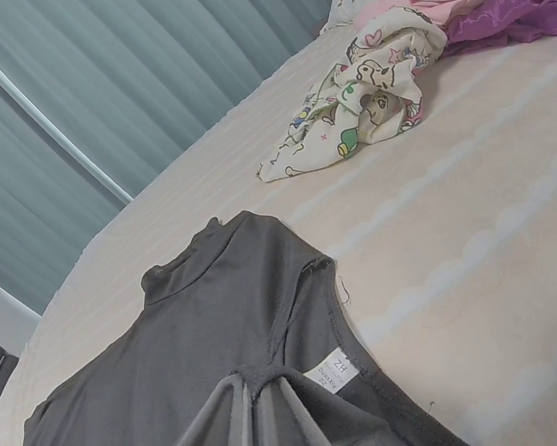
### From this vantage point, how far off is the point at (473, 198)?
17.7 centimeters.

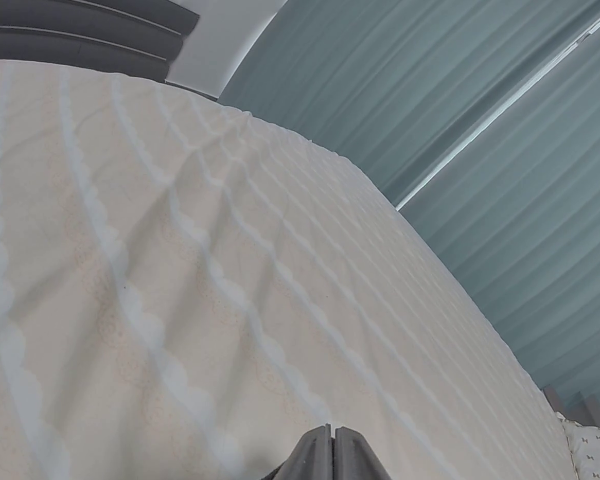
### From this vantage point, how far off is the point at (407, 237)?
84.6 centimeters.

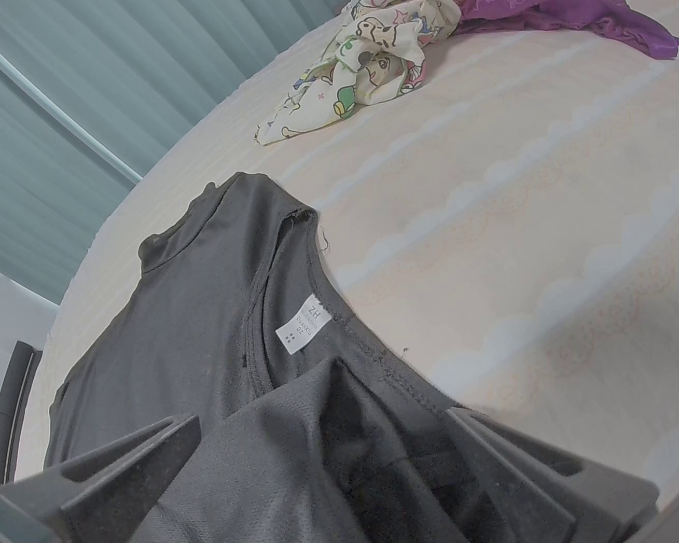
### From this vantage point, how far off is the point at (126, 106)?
102.5 centimeters.

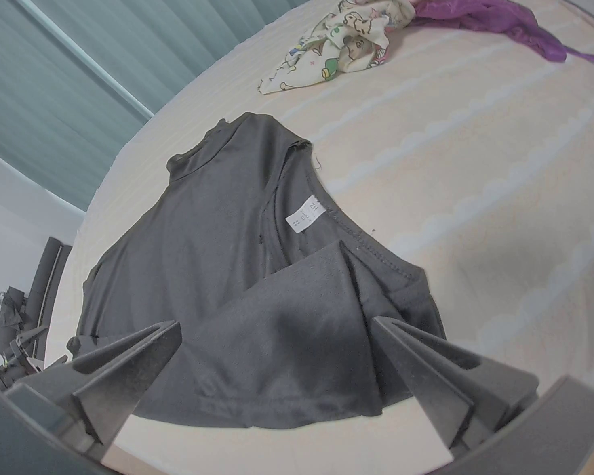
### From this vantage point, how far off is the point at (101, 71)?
78.0 centimeters.

